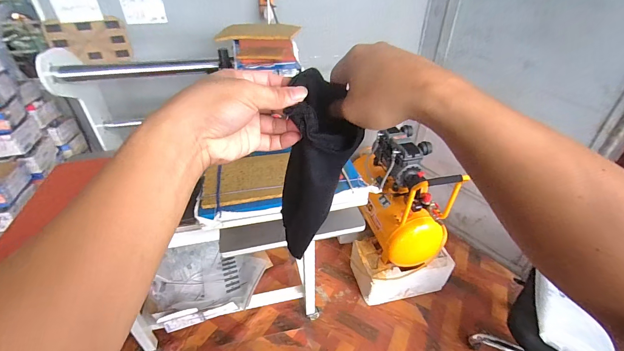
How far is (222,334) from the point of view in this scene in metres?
1.48

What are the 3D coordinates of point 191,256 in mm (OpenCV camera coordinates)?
(-634, 424, 1531)

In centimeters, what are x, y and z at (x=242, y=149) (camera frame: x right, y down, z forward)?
(-6.8, -2.6, 28.3)

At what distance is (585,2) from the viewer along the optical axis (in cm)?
109.7

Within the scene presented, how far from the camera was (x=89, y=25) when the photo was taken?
1.21 metres

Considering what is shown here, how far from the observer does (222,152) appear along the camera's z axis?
0.26 metres

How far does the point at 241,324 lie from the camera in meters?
1.52

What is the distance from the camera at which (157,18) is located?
4.000 feet

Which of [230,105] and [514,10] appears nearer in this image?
[230,105]

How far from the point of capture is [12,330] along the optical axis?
15.1 centimetres

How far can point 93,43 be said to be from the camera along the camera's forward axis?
1.28m

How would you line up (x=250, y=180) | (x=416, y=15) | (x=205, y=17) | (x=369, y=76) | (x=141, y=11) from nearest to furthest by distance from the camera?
(x=369, y=76)
(x=250, y=180)
(x=141, y=11)
(x=205, y=17)
(x=416, y=15)

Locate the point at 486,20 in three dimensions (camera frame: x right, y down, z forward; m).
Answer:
(0.812, -0.724, 1.358)

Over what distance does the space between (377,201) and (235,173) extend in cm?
93.4

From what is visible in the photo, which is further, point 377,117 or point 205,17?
point 205,17

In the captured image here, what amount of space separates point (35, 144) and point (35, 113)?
0.13m

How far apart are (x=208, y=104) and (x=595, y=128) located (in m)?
1.57

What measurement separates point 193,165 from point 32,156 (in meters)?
1.34

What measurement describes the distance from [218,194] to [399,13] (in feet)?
4.86

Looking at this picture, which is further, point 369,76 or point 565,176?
point 369,76

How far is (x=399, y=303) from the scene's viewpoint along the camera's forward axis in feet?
5.41

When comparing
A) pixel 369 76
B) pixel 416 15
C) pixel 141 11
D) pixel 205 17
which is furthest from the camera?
pixel 416 15

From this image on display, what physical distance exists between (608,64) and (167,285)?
204.5 centimetres
